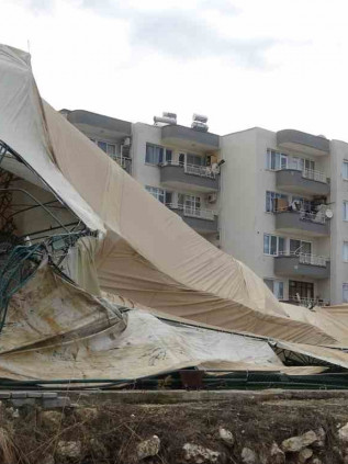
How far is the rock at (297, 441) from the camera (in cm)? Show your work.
Opposite edges: (281, 449), (319, 436)
True size ≈ 37.2 cm
Size in pixels = √((319 − 281)² + (449 − 436)²) = 40 px
Focal length ≈ 830 px
Depth = focal length × true size / size in pixels = 830 × 37.2 / 40 = 771.9 cm
